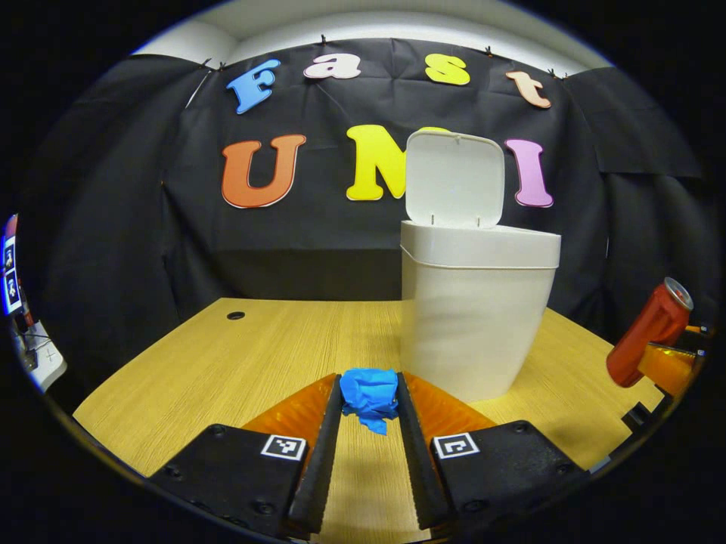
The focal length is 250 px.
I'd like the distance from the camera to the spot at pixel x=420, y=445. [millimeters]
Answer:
approx. 64 millimeters
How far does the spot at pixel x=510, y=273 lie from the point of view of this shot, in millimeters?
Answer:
approx. 210 millimeters
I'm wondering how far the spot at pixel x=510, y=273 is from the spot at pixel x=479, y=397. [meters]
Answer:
approx. 0.202 meters
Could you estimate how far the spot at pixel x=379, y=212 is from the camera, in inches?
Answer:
approx. 26.3 inches
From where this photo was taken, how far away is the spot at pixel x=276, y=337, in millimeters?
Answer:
approx. 468 millimeters
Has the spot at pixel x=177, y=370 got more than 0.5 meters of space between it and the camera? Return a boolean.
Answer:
false
